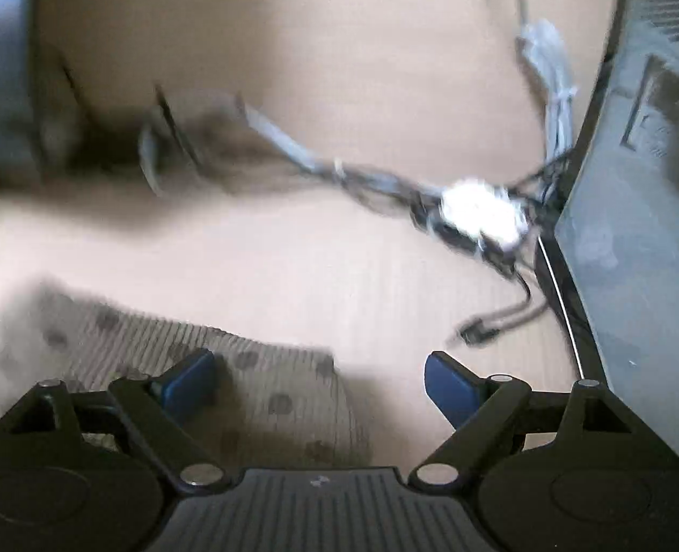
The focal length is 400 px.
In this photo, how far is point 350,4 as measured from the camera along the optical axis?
0.295 m

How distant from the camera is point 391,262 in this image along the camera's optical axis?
0.311 meters

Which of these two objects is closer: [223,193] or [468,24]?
[468,24]

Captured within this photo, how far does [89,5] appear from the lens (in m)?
0.303

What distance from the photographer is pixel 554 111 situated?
1.019 feet

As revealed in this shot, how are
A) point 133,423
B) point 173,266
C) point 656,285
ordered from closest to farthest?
1. point 133,423
2. point 656,285
3. point 173,266

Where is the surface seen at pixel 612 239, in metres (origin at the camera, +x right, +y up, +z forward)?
(0.210, 0.027, 0.257)

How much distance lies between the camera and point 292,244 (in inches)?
12.44

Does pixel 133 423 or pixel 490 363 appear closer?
pixel 133 423

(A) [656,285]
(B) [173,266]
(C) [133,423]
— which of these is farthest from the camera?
(B) [173,266]

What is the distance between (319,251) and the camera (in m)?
0.313

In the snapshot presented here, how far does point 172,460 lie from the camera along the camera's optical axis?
58mm

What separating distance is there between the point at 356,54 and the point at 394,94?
0.051 m

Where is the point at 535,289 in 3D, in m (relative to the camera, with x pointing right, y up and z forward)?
(0.162, -0.011, 0.303)

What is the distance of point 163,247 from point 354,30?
24.9 centimetres

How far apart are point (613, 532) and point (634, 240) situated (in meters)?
0.264

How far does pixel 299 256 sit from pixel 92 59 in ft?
1.123

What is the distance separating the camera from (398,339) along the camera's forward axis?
0.825ft

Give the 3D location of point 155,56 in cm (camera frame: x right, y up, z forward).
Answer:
(-18.8, 22.8, 34.1)

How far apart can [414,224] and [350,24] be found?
0.628 ft

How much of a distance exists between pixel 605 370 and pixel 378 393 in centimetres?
16.5

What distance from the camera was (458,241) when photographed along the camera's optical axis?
0.337m

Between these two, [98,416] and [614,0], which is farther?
[614,0]
